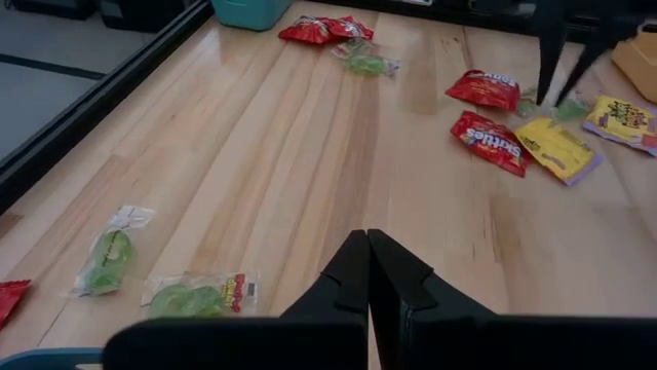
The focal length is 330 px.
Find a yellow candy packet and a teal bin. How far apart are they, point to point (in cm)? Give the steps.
Yellow candy packet: at (565, 154), depth: about 33.7 cm
Teal bin: at (257, 15), depth: about 45.8 cm
Offset across the image: about 39.8 cm
Depth offset = 45.8 - 33.7 = 12.1 cm
Distance = sqrt(offset across the image^2 + depth offset^2) = sqrt(39.8^2 + 12.1^2) = 41.6 cm
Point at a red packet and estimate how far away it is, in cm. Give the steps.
Pixel: (489, 139)
Edges: (456, 122), (528, 160)
Size in the image = sqrt((528 - 456)^2 + (160 - 122)^2) = 81 px
Actual size: about 8.2 cm
Depth = focal length * actual size / size in the image = 330 * 8.2 / 81 = 33.4 cm
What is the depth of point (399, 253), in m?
0.09
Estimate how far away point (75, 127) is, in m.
0.30
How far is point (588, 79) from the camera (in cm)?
45.7
